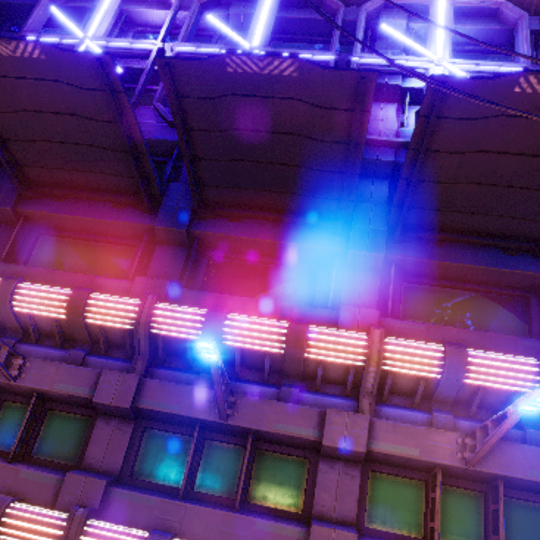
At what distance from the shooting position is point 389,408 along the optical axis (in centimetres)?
998

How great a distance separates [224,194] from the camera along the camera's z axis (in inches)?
477

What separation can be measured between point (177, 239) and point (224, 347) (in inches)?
139

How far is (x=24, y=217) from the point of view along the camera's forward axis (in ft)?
42.6

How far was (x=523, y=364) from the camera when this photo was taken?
9.55 meters

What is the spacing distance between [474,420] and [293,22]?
547 inches

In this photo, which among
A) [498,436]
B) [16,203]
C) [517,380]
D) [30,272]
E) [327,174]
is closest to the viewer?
[498,436]

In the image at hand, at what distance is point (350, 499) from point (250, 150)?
7.72 metres

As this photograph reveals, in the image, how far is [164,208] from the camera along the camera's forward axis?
41.2 feet

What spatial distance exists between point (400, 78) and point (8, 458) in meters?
14.6

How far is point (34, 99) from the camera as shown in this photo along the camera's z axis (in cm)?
1063

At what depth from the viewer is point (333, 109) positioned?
950 cm

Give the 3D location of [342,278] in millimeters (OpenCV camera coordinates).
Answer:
(1794, 277, 11983)

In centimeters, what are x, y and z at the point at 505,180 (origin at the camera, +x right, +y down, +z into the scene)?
(488, -181, 1023)

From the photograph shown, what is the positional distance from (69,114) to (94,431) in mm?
7170

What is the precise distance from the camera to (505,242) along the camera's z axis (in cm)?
1141

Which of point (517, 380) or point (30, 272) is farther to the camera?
point (30, 272)

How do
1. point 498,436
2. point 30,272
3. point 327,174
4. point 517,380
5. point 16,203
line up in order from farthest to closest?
point 16,203 > point 30,272 > point 327,174 > point 517,380 > point 498,436

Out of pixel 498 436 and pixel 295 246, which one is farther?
pixel 295 246

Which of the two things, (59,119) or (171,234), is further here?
(171,234)

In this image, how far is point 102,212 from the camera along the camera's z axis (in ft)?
41.8

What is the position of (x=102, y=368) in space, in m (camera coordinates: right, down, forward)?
(-3.94, 2.33, 10.69)

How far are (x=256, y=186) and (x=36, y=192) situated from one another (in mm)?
6274
